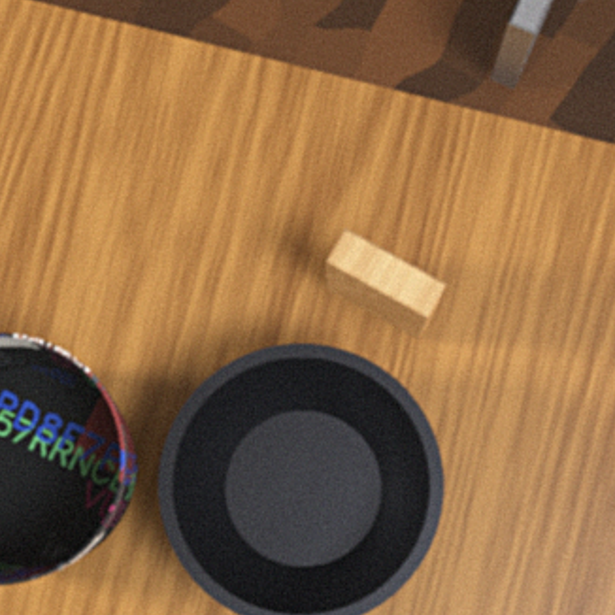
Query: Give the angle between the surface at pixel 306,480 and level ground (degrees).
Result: about 0°
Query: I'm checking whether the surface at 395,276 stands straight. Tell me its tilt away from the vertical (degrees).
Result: about 90°
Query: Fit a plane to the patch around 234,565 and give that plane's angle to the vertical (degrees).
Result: about 34°
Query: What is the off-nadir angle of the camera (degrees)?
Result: about 9°
